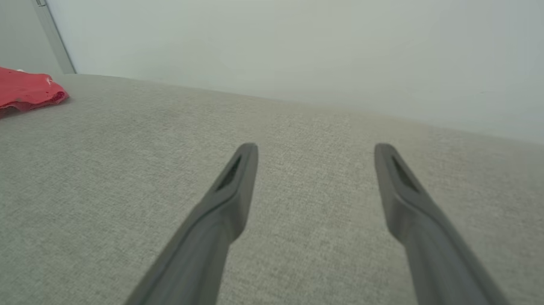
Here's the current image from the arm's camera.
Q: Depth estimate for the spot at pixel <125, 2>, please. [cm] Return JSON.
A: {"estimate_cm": 64.4}
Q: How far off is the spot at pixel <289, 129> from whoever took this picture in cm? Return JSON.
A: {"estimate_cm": 29.4}
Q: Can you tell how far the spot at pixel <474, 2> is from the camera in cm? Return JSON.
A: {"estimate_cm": 34.8}
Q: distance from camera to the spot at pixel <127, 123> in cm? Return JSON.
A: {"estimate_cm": 32.9}
